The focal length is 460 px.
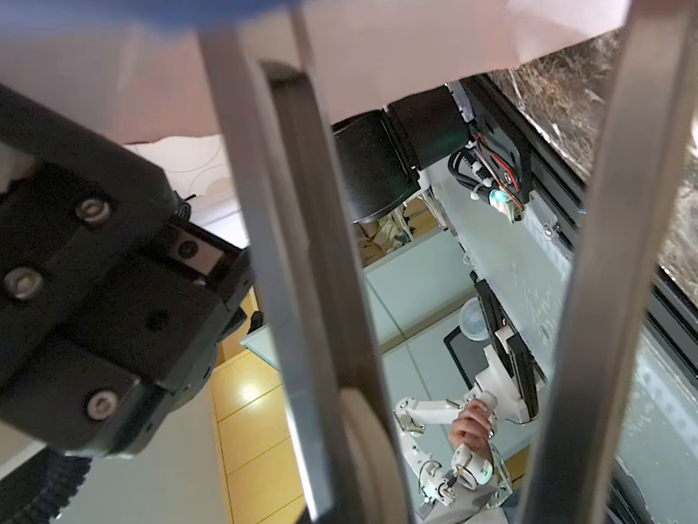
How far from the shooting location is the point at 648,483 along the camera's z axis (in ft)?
1.36

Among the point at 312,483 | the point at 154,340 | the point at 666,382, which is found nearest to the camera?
the point at 312,483

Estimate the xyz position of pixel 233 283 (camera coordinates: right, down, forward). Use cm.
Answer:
(-3.5, 0.6, 16.0)

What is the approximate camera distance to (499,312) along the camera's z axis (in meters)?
0.84

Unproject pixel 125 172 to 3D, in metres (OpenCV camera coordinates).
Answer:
(-0.057, -0.023, 0.136)

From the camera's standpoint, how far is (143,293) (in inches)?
5.83

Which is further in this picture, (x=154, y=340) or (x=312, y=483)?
(x=154, y=340)

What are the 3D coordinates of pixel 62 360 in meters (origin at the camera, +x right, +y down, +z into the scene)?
(-0.068, 0.022, 0.136)

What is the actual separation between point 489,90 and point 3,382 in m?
0.30

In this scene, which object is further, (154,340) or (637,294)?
(154,340)

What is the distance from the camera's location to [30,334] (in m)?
0.13

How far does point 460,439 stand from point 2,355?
0.91 meters

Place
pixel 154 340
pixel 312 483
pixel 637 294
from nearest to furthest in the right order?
pixel 637 294 < pixel 312 483 < pixel 154 340

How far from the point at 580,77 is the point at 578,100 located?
0.01 meters

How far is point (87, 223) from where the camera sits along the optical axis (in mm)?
134

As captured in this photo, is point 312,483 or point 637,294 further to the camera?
point 312,483

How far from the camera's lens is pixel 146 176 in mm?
142

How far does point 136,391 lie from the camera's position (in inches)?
5.41

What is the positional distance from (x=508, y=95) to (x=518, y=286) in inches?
11.98

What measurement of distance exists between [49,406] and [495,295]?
2.314ft

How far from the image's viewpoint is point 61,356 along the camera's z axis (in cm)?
13.6

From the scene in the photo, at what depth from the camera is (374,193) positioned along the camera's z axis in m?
0.37

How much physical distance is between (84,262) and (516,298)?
552 millimetres
